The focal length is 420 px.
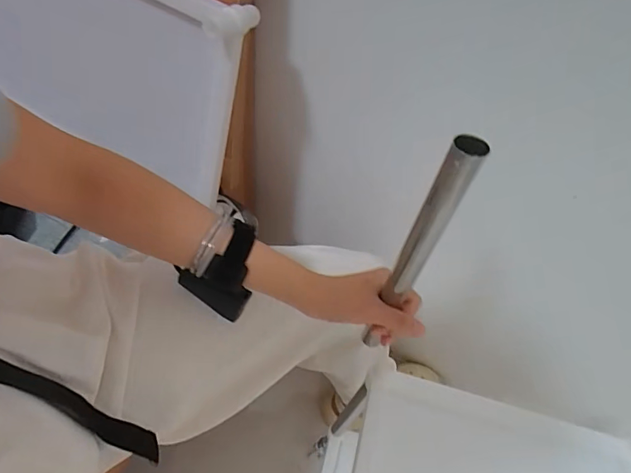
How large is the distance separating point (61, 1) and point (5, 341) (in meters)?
0.411

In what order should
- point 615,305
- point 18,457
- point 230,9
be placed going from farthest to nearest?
point 615,305
point 230,9
point 18,457

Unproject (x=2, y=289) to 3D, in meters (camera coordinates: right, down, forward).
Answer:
(-0.257, 0.043, 0.343)

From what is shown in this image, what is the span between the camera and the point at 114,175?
13.40 inches

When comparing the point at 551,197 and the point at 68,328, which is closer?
the point at 68,328

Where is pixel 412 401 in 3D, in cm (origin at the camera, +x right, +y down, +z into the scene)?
(10.6, 18.1, 46.6)

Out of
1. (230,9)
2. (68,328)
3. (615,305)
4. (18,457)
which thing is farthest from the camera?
(615,305)

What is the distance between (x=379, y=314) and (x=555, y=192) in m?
0.289

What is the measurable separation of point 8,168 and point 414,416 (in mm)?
440

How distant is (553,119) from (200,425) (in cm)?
50.4

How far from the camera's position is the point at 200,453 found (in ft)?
3.001

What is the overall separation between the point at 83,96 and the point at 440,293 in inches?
23.25

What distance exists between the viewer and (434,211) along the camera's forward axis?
0.963 ft

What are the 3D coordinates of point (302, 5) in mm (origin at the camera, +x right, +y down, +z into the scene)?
(-16, -271, 497)

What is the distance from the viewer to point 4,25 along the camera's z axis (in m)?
0.553

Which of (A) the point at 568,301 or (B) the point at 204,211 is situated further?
(A) the point at 568,301

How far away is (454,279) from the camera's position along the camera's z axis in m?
0.588

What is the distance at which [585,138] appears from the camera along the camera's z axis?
0.455 metres

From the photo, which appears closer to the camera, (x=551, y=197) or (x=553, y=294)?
(x=551, y=197)

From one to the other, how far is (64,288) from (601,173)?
0.573 meters

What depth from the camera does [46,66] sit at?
587mm

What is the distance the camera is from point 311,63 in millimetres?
594

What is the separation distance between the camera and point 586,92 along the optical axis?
1.365 ft
